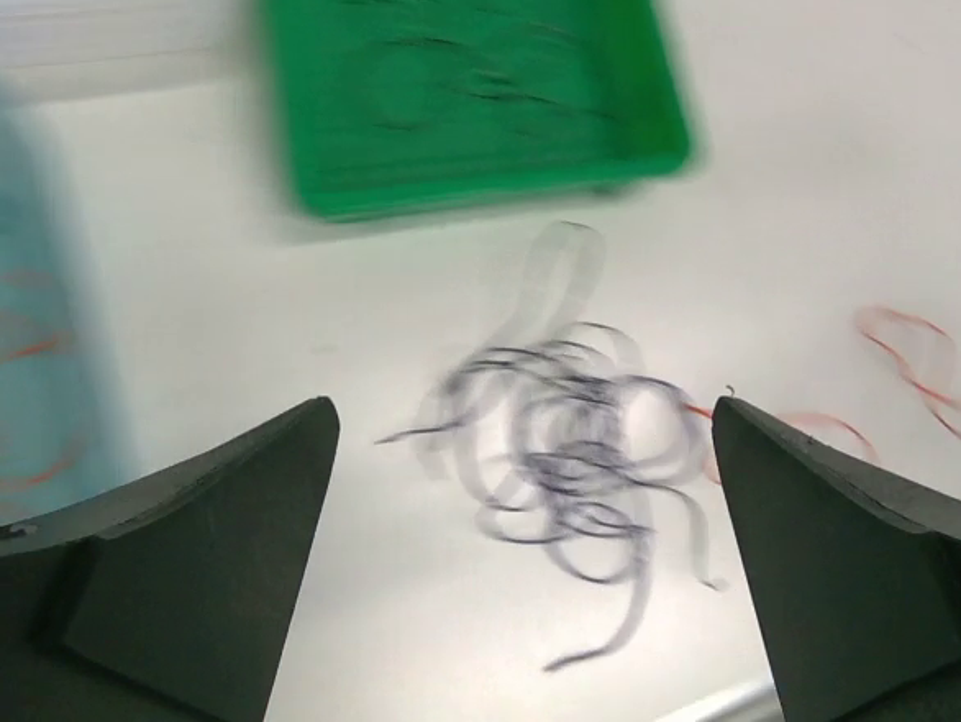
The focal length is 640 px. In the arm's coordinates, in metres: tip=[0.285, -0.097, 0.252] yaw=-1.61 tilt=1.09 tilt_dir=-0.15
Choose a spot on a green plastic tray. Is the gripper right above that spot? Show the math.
Green plastic tray: at (456, 69)
Going straight down, the gripper lands at: (412, 450)
Offset right in the image ≈ 0.021 m
Offset up in the image ≈ 0.250 m
Image right, in the arm's axes = (cos(yaw), sin(yaw)) = (cos(-1.61), sin(-1.61)) = (-0.039, -0.999)
Image up, in the arm's axes = (-sin(yaw), cos(yaw)) = (0.999, -0.039)
Move = offset right × image right + offset up × image up = 0.021 × (-0.039, -0.999) + 0.250 × (0.999, -0.039) = (0.249, -0.031) m
Goal = tip + move = (0.285, -0.097) + (0.249, -0.031) = (0.534, -0.128) m
Length of the move = √(0.249² + (-0.031)²) = 0.251 m
Lined up (within 0.02 m)? 0.251 ≥ 0.02, so no
